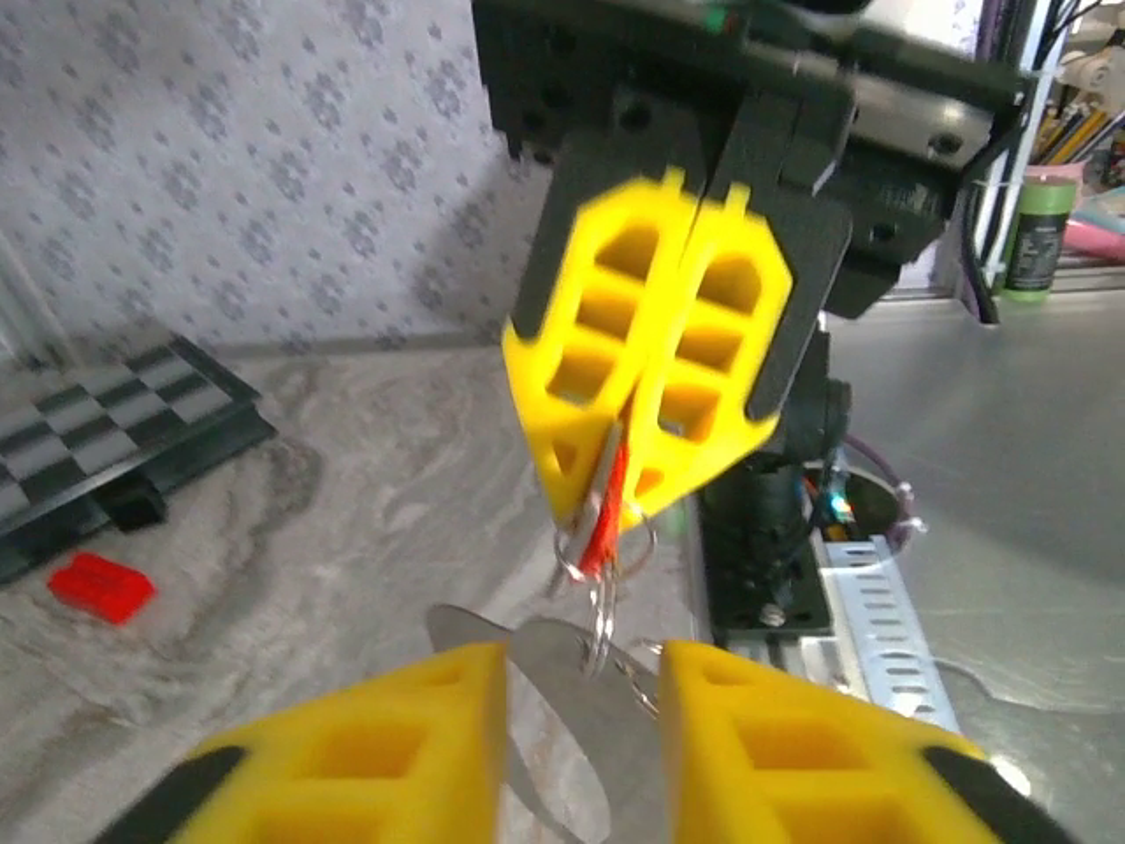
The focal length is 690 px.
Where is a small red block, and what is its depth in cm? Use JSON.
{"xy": [95, 584], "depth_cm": 45.7}
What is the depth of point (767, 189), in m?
0.117
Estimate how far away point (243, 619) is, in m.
0.447
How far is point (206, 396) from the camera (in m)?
0.593
